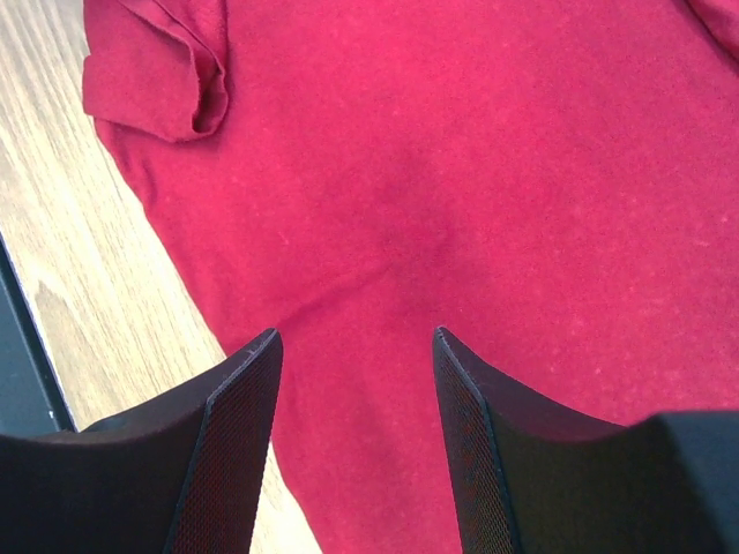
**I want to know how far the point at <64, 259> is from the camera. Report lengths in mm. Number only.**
292

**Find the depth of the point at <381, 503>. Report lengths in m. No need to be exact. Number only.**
0.25

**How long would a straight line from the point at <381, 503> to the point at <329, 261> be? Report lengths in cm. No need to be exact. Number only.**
14

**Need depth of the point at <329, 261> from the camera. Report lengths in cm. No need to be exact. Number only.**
25

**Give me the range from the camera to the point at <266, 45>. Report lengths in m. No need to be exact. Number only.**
0.26

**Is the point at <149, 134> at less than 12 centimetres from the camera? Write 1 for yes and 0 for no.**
0

